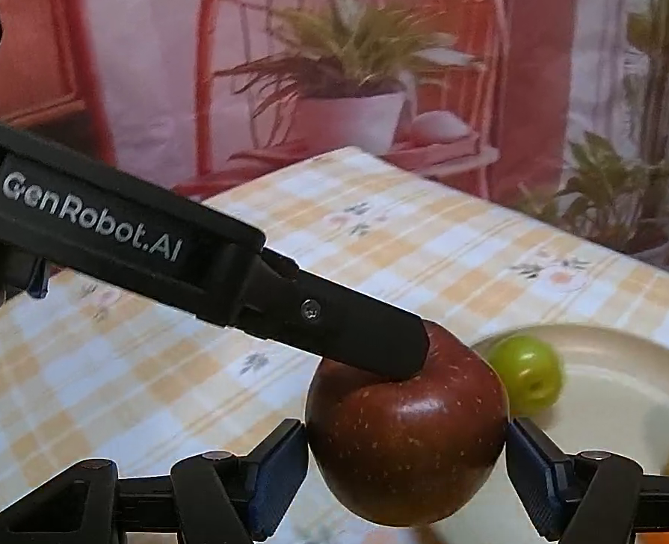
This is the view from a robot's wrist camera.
viewer distance to the spot at pixel (421, 343)	12.5cm
camera-nearest of the spot at pixel (517, 1) and the spot at pixel (335, 269)	the spot at pixel (335, 269)
viewer distance to the spot at pixel (267, 353)	37.6cm
